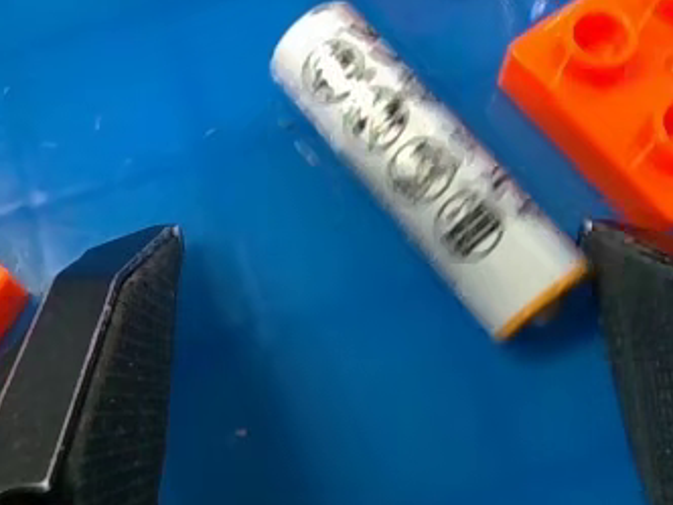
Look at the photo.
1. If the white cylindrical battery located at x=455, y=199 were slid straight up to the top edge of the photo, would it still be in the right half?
yes
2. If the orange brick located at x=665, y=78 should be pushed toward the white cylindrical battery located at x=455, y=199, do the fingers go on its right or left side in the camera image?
right
